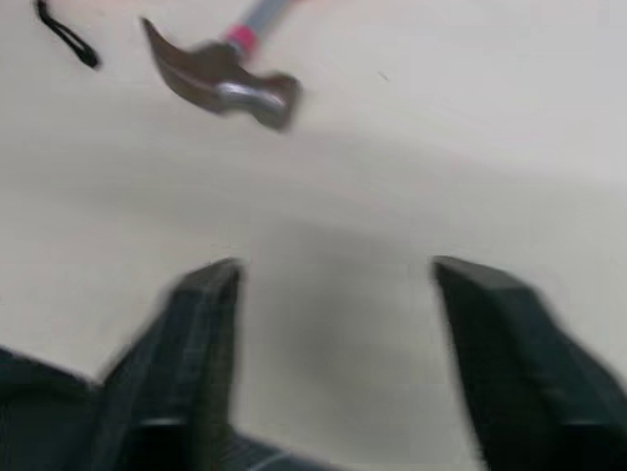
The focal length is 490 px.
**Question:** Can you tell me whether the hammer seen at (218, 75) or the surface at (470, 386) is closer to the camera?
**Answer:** surface at (470, 386)

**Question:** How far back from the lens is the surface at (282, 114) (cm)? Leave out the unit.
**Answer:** 18.1

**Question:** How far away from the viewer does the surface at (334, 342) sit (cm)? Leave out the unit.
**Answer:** 11.7

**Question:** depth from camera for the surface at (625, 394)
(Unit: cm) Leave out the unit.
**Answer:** 6.6

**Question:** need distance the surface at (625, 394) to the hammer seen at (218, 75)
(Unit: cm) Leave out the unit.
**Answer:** 16.6

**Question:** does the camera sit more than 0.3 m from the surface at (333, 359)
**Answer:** no

